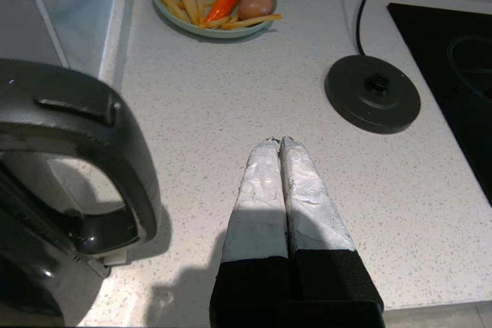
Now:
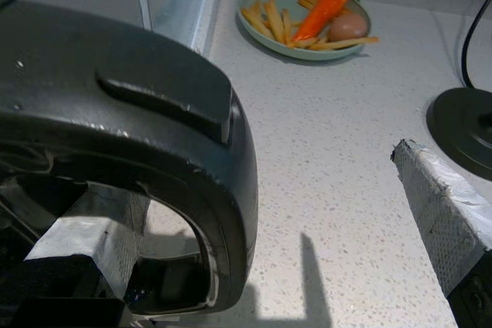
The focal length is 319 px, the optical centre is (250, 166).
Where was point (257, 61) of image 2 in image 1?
[174, 42]
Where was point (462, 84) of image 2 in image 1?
[356, 52]
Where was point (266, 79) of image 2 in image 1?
[183, 59]
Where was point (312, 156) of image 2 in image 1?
[225, 125]
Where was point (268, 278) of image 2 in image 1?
[189, 227]
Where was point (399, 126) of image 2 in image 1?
[301, 92]
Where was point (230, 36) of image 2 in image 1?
[147, 19]
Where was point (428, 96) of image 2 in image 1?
[327, 64]
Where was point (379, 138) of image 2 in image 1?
[283, 104]
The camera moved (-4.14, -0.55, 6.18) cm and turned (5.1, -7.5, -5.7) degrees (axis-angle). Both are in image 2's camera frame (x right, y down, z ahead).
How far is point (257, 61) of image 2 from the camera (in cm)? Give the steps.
Match in image 1: (174, 42)
Lens distortion: small
Corrected for the turn = (174, 42) rotated by (-5.1, 7.5, 5.7) degrees = (229, 71)
Shift in x = 229 - 257 = -28 px
Pixels from centre = 229 - 250 = -21 px
Depth = (focal length × move right - pixels from centre × move ahead) / shift = (319 × (-4.14) - (-21) × 6.18) / (-28) = (-1320.66 - (-129.78)) / (-28) = -1190.88 / (-28) = 42.5 cm
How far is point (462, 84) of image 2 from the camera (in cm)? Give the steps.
Match in image 1: (356, 52)
Lens distortion: small
Corrected for the turn = (356, 52) rotated by (-5.1, 7.5, 5.7) degrees = (411, 91)
Shift in x = 411 - 462 = -51 px
Pixels from centre = 411 - 250 = 161 px
Depth = (focal length × move right - pixels from centre × move ahead) / shift = (319 × (-4.14) - 161 × 6.18) / (-51) = (-1320.66 - 994.98) / (-51) = -2315.64 / (-51) = 45.4 cm
